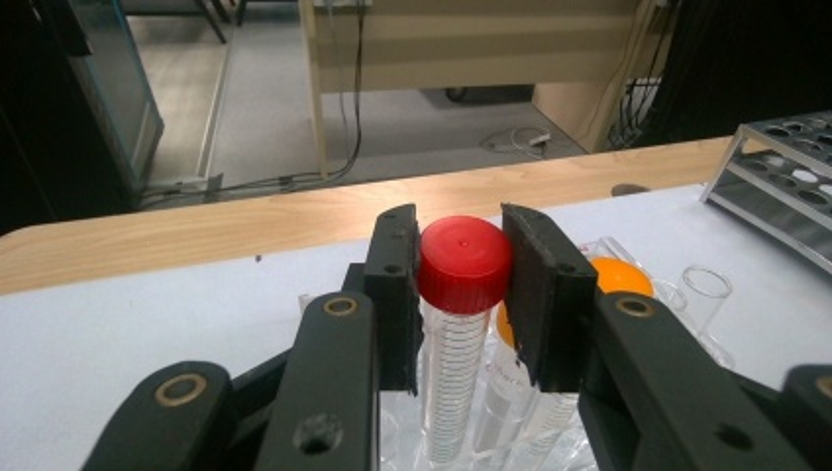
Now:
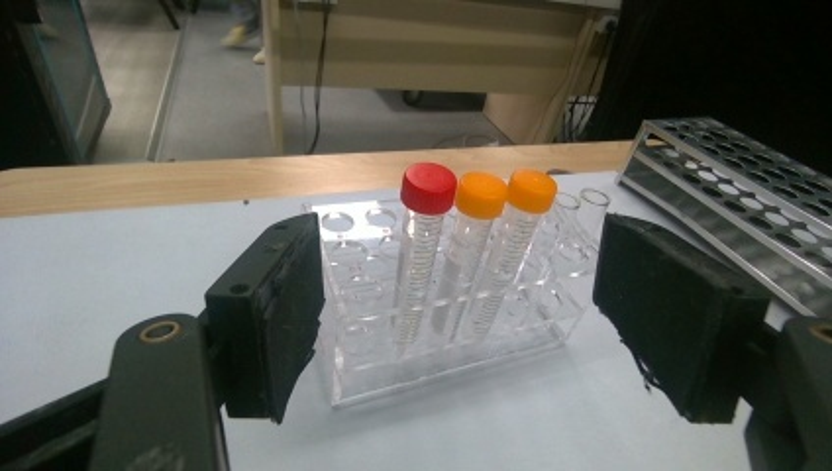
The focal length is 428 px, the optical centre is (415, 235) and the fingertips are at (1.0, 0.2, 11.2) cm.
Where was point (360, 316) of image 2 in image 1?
out of view
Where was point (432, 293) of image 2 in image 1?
[470, 438]
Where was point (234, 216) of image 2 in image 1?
[243, 279]
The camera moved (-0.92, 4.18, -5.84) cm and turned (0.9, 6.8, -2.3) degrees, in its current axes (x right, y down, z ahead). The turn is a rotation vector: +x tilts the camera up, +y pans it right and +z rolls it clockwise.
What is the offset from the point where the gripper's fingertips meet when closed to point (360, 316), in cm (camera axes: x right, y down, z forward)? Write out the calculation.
Match in image 1: out of view, so can't triangulate
Depth by eye: about 17.8 cm
Right of the camera = (x - centre x) * depth / focal length = (360 - 415) * 17.8 / 428 = -2.3 cm
Down from the camera = (y - centre y) * depth / focal length = (316 - 235) * 17.8 / 428 = 3.4 cm
From the fingertips = (right, down, depth) - fingertips = (-2.3, 3.4, 17.8) - (1.0, 0.2, 11.2) = (-3.3, 3.2, 6.6) cm
Between the fingers? no
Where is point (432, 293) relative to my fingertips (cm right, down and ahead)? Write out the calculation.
Match in image 1: (470, 438)
Lens distortion: small
Corrected for the turn = (470, 438) rotated by (-0.9, -6.8, 2.3) degrees = (411, 446)
Disparity in y = 446 - 293 = 153 px
Pixels from centre = 446 - 235 = 211 px
Depth = (focal length * move down - pixels from centre * move ahead) / disparity = (428 * 4.18 - 211 * (-5.84)) / 153 = (1789.04 - (-1232.24)) / 153 = 3021.28 / 153 = 19.7 cm
Right of the camera = (x - centre x) * depth / focal length = (432 - 415) * 19.7 / 428 = 0.8 cm
Down from the camera = (y - centre y) * depth / focal length = (293 - 235) * 19.7 / 428 = 2.7 cm
From the fingertips = (right, down, depth) - fingertips = (0.8, 2.7, 19.7) - (1.0, 0.2, 11.2) = (-0.2, 2.5, 8.5) cm
Between the fingers? no
